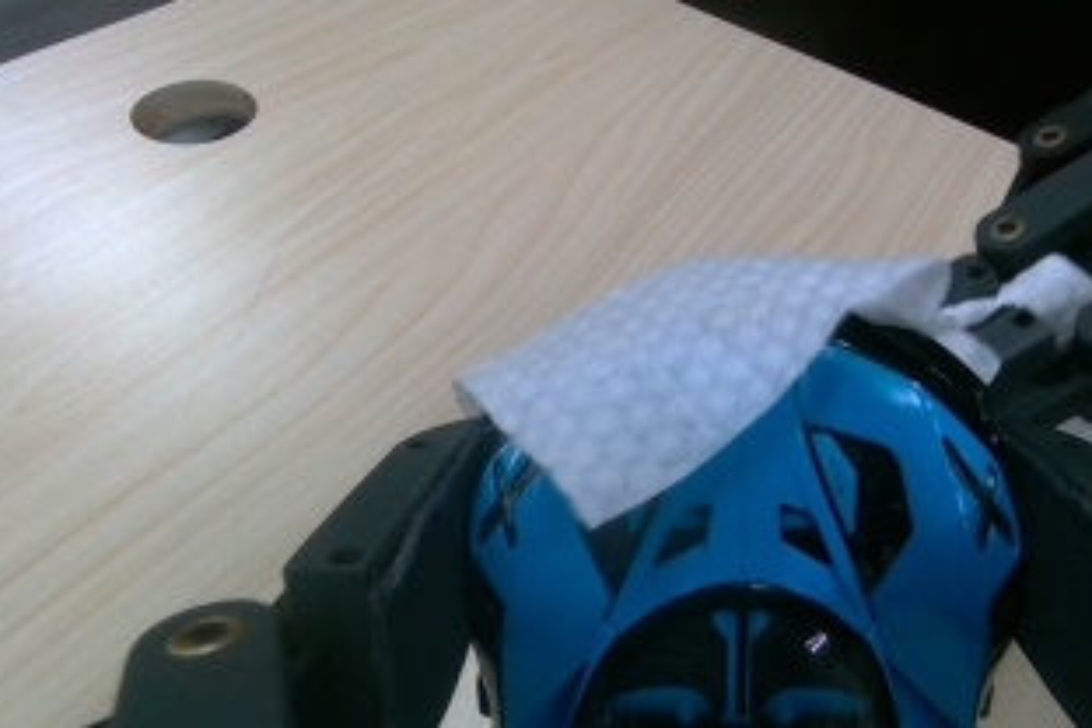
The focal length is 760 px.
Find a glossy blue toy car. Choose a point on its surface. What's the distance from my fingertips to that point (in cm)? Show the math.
Where the fingertips would meet: pixel (726, 470), depth ≈ 11.4 cm
Glossy blue toy car: pixel (736, 642), depth ≈ 7.7 cm
Forward = object depth - fingertip depth = 7.7 - 11.4 = -3.7 cm
Right of the fingertips ≈ -0.2 cm
Down from the fingertips ≈ 1.5 cm
Distance = √(forward² + right² + down²) = √((-3.7)² + (-0.2)² + 1.5²) = 4.0 cm
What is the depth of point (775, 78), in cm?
40.7
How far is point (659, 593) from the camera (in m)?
0.078
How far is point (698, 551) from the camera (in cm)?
7.8
